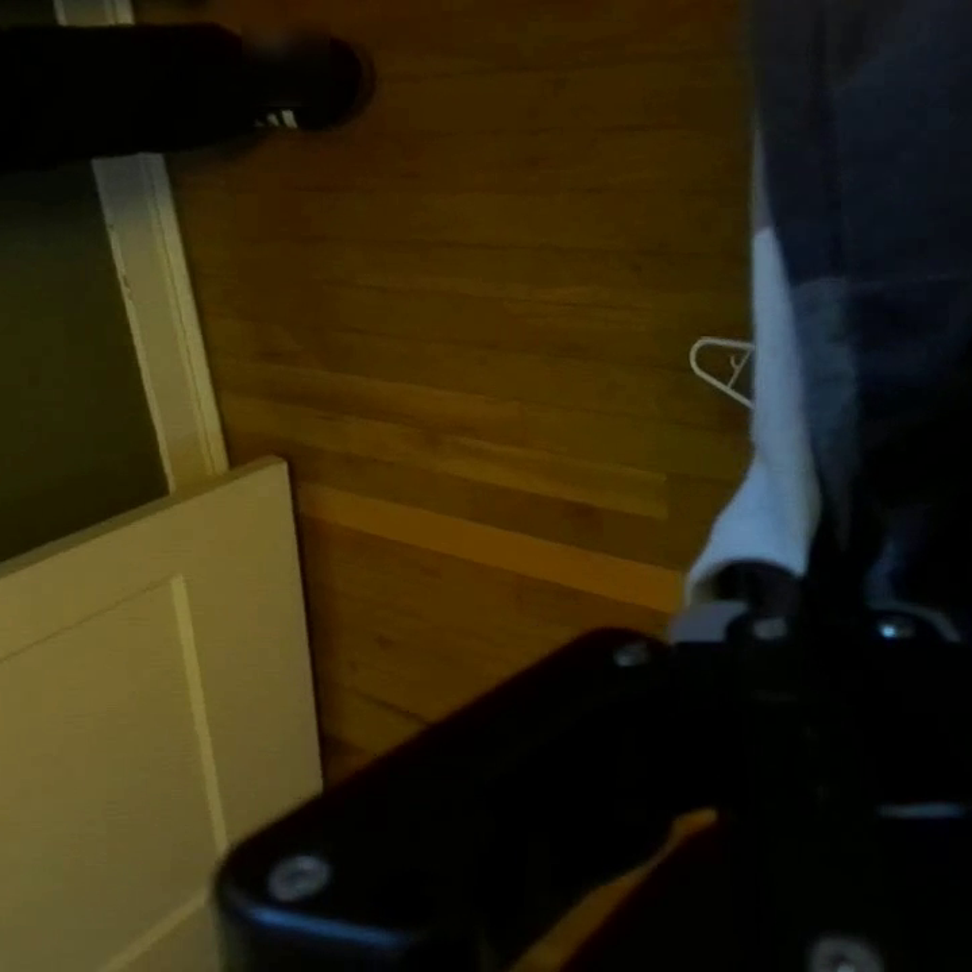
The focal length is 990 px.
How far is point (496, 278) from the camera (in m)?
1.252
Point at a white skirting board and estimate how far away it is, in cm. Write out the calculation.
Position in the image: (134, 191)
Endpoints: (132, 326), (196, 311)
Span in the image = √((196 − 132)² + (326 − 311)²) = 66 px
True span ≈ 10.5 cm
Distance = focal length × true span ÷ span in the image = 990 × 10.5 ÷ 66 = 157.5 cm
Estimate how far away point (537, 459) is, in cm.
134.1
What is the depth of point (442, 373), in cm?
138.2
